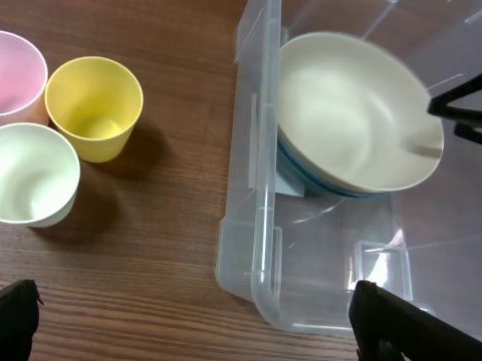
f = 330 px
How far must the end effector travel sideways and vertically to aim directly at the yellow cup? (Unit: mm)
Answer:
Left by 97 mm / up by 14 mm
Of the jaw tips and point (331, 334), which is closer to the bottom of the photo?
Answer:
Point (331, 334)
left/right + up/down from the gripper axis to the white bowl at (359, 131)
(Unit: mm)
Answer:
Right by 194 mm / down by 44 mm
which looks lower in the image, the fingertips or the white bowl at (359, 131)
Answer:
The fingertips
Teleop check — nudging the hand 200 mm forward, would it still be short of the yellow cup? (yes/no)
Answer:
Yes
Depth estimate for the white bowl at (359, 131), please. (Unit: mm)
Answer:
Roughly 386 mm
